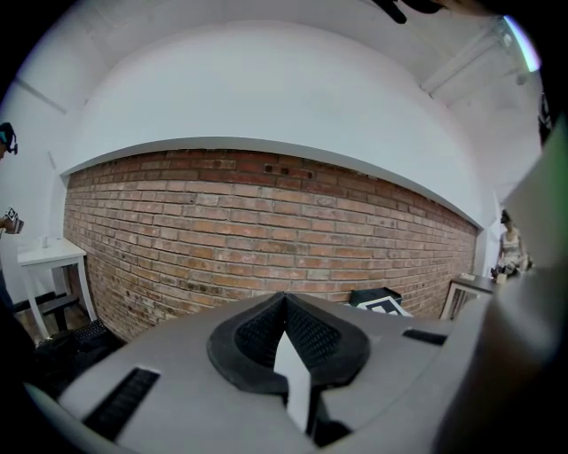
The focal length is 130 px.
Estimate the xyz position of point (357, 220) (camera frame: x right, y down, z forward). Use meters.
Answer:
(0.374, -0.032, 0.636)

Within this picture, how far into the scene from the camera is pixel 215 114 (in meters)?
0.418

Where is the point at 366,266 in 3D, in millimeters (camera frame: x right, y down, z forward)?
(447, 215, 640)

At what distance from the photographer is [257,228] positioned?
1.912ft

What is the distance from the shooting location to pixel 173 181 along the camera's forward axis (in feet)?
1.770

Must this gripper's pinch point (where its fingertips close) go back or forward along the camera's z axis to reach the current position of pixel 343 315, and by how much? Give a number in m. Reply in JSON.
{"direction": "back", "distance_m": 0.042}

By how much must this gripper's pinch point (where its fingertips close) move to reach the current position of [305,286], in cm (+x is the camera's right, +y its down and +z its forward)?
(9.5, 23.5, 49.3)

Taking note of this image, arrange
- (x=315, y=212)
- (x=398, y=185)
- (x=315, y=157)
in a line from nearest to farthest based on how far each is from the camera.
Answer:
(x=315, y=157) → (x=315, y=212) → (x=398, y=185)

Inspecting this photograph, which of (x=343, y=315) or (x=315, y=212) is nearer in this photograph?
(x=343, y=315)

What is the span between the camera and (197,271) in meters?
0.550

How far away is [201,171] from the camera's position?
1.824 feet

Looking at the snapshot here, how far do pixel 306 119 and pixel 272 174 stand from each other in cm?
28.1

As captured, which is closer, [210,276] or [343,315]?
[343,315]

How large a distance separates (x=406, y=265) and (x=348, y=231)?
0.538 meters

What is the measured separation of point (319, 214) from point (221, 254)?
48.8 cm

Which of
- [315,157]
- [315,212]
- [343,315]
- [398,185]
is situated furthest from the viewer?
[398,185]

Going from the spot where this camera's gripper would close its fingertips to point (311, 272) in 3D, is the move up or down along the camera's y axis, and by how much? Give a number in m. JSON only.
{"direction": "down", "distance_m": 0.164}

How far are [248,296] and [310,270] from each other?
0.314 m

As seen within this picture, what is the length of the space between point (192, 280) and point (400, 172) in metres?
1.149

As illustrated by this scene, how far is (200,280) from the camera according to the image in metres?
0.551

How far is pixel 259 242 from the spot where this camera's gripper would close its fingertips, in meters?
0.487

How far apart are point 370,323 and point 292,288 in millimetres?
593

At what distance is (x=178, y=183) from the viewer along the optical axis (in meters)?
0.543

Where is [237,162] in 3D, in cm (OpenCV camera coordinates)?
(-21.9, -30.1, 57.5)

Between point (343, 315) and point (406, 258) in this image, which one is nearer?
point (343, 315)

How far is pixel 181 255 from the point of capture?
0.542m

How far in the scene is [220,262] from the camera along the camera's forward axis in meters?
0.564
